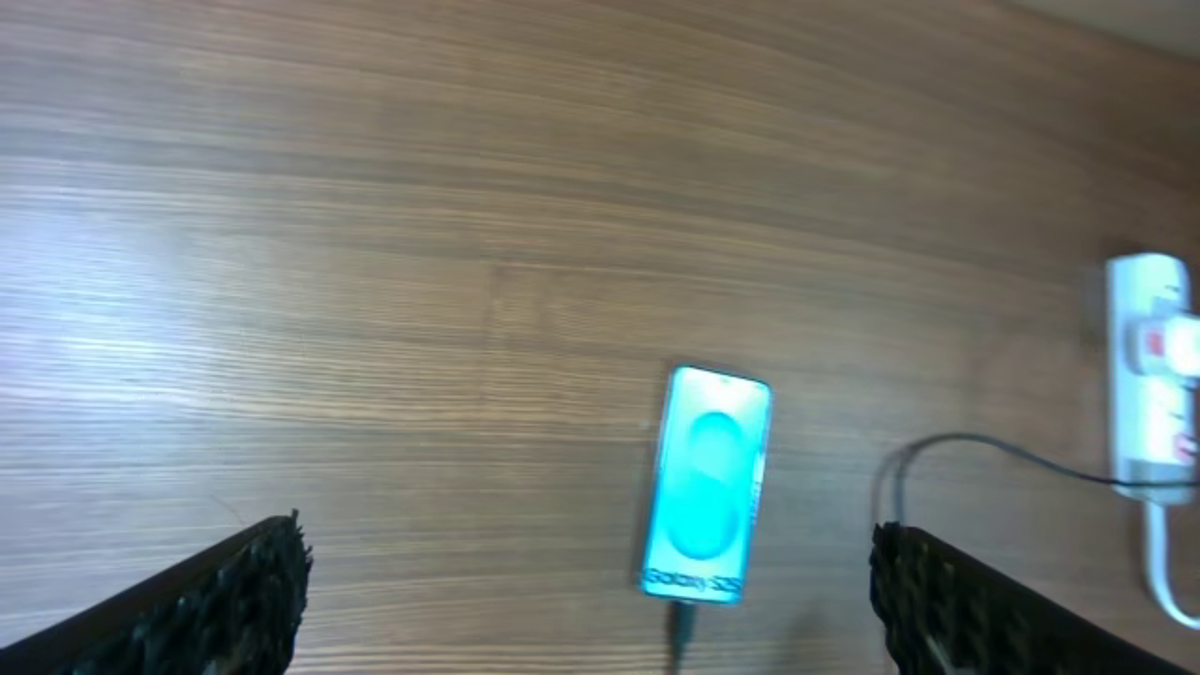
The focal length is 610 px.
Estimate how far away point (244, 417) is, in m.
0.326
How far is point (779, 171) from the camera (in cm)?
43.9
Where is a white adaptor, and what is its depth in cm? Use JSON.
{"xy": [1152, 319], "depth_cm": 48.9}
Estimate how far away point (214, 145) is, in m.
0.336
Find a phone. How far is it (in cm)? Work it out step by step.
Pixel: (719, 402)
Endpoints: (692, 599), (721, 374)
Size in pixels = √((721 − 692)² + (599 − 374)²) = 227 px
Physical size ≈ 14.3 cm
Depth = focal length × physical size / size in pixels = 610 × 14.3 / 227 = 38.4 cm
